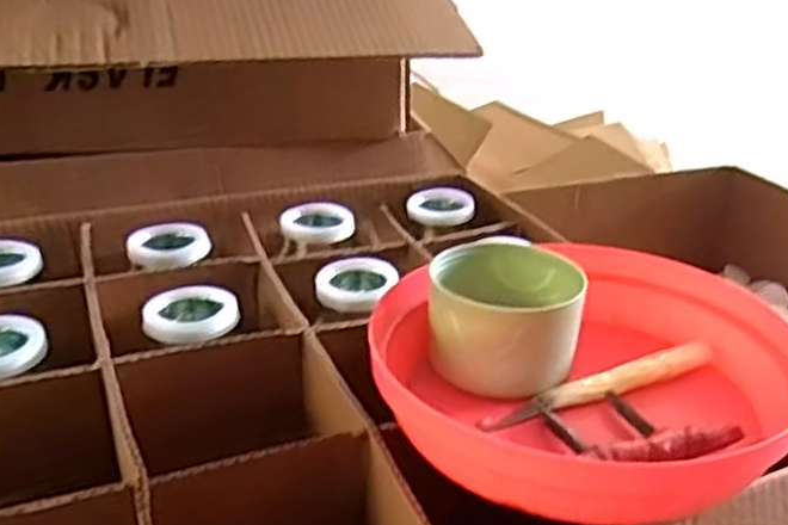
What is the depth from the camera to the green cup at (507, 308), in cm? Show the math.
Edges: (506, 236), (506, 400)
Physical size across the line of sight ≈ 9.7 cm
Size in pixels = 400 − 236 = 164 px
Focal length ≈ 850 px
Distance from the camera = focal length × physical size ÷ size in pixels = 850 × 9.7 ÷ 164 = 50.3 cm
